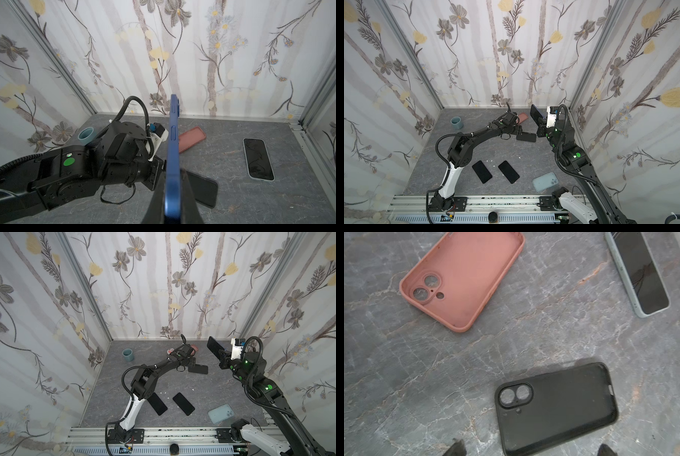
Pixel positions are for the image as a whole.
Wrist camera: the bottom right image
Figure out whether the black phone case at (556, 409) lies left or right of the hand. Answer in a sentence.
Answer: Aligning the TCP with the black phone case at (556, 409) requires a shift to the right.
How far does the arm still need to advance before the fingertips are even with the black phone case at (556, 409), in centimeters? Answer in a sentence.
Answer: Moving straight along its axis, the tool tip reaches the level of the black phone case at (556, 409) after 8.9 cm.
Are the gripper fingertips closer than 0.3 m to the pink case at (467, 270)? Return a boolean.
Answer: True
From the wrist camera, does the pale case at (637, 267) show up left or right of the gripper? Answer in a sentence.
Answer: Aligning the TCP with the pale case at (637, 267) requires a shift to the right.
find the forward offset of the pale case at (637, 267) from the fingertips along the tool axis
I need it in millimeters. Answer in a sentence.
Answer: In the pointing direction, the distance still to close between the jaws and the pale case at (637, 267) is 244 mm.
